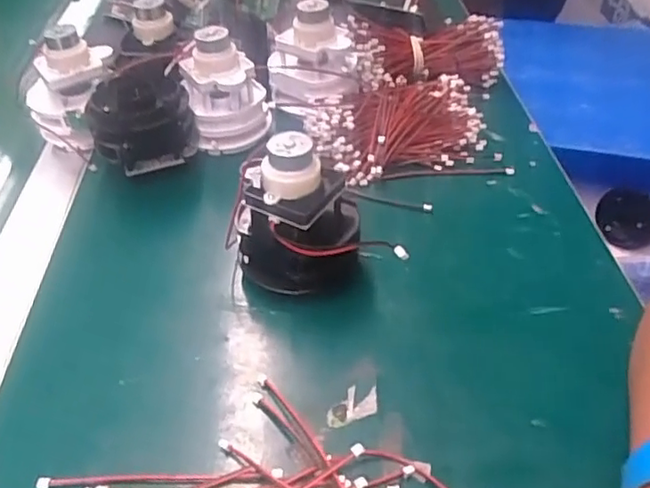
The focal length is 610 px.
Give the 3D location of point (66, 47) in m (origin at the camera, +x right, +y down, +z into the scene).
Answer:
(-0.185, -0.141, 0.427)

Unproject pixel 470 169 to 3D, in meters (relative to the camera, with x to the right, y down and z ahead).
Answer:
(0.102, -0.052, 0.431)

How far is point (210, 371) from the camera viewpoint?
0.314 m

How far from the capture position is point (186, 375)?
31.4 centimetres

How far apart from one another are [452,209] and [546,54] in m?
0.644

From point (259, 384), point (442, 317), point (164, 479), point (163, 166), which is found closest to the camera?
point (164, 479)

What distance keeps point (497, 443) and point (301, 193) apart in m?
0.151

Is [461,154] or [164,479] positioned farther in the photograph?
[461,154]

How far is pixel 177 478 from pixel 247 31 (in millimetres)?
361

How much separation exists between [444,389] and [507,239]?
12.3 centimetres

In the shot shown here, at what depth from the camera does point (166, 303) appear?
346 mm

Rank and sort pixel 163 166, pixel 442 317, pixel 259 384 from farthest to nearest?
1. pixel 163 166
2. pixel 442 317
3. pixel 259 384

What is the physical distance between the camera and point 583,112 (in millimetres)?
811

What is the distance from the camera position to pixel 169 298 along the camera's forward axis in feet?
1.145

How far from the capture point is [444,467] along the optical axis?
0.274 meters

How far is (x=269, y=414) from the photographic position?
29.4 cm

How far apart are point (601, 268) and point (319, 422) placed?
190mm

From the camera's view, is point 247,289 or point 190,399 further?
point 247,289

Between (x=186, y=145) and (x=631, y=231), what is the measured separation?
1.877 feet

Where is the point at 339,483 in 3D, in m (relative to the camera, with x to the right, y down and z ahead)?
(0.006, 0.102, 0.262)

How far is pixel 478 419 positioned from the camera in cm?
29.0

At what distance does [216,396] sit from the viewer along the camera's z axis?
0.999 ft

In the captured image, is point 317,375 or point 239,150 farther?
point 239,150
